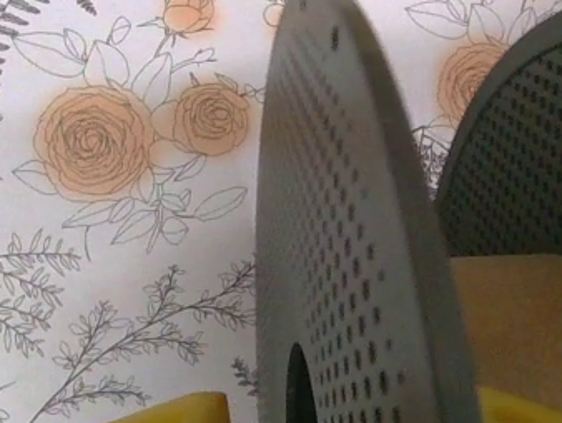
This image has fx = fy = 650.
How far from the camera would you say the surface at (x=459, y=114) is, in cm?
24.6
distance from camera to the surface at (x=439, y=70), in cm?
24.5
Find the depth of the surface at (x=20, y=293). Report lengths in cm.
22.7
